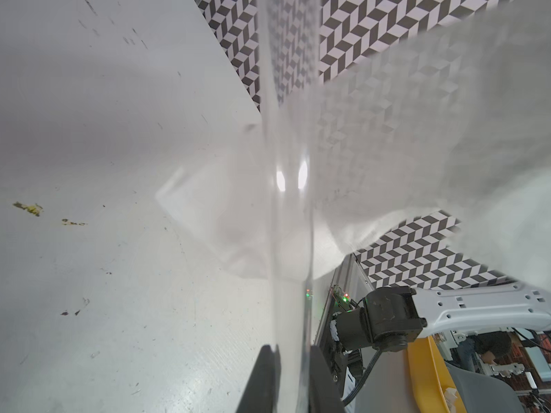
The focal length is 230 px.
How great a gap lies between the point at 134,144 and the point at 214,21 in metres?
0.50

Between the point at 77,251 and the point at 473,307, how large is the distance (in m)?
0.49

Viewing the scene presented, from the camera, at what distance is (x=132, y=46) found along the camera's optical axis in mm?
337

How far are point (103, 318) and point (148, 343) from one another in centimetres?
4.1

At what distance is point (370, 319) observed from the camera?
0.37 meters

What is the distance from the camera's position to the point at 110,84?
28.0 centimetres

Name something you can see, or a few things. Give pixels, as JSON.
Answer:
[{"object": "tube", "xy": [290, 214]}]

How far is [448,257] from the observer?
0.58 meters

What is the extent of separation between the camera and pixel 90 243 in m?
0.19

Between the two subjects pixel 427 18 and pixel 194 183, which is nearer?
pixel 194 183

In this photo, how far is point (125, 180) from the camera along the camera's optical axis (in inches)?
9.52

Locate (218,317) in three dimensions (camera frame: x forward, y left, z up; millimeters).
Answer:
(255, 63, -118)

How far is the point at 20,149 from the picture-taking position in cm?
18.7

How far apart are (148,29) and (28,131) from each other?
0.27m

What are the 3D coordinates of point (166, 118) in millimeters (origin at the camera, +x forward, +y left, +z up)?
(327, 149, 112)

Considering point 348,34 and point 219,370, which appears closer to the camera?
point 219,370

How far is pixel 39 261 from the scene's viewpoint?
0.17 meters

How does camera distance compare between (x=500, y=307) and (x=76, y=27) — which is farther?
(x=500, y=307)
